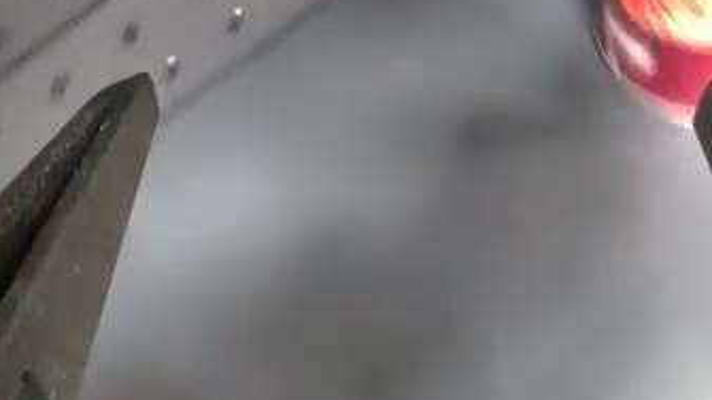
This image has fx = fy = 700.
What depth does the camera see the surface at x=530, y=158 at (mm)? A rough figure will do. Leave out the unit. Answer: 200
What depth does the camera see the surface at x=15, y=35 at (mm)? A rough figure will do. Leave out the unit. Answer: 187
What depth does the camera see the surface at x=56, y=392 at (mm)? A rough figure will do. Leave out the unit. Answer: 91
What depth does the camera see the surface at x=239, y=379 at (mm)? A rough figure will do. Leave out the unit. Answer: 202
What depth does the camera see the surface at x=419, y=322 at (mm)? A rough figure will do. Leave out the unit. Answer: 194
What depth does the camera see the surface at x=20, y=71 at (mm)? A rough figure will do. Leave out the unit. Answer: 196
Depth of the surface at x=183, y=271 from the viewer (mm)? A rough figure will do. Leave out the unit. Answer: 215
